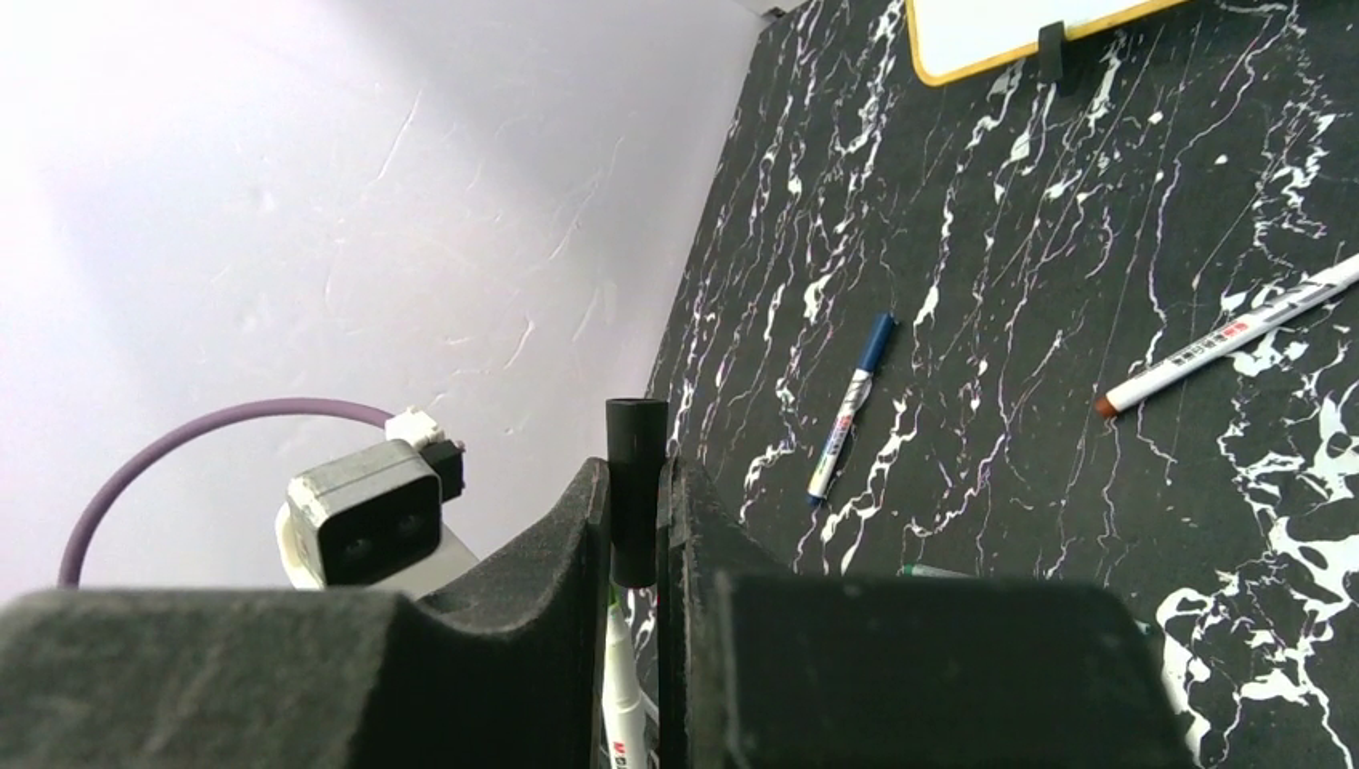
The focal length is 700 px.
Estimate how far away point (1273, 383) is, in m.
0.278
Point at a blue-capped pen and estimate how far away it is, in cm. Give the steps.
Position in the image: (850, 409)
Opposite edges: (813, 503), (889, 314)
Apparent size = sqrt((889 - 813)^2 + (503 - 314)^2) = 204 px
Real size: about 13.9 cm
Depth = focal length * real size / apparent size = 700 * 13.9 / 204 = 47.7 cm
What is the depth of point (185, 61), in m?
0.600
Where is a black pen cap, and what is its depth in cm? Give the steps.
Position in the image: (637, 465)
Opposite edges: (637, 399), (637, 588)
Apparent size = 588 - 399 = 189 px
Real size: about 3.8 cm
Depth = focal length * real size / apparent size = 700 * 3.8 / 189 = 14.1 cm
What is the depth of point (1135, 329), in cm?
33.2
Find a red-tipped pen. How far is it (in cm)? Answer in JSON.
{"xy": [1236, 337], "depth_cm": 29.0}
